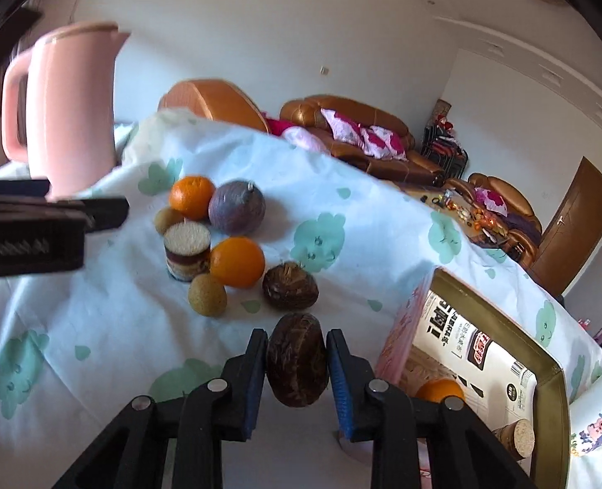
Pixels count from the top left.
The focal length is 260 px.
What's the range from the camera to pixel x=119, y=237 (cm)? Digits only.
18.1
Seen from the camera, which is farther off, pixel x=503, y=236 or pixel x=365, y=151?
pixel x=365, y=151
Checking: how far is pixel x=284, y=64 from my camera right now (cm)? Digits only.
207.4
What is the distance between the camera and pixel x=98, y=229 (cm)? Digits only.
10.1
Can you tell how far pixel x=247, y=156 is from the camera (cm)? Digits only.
26.5
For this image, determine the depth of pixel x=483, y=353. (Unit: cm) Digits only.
17.9
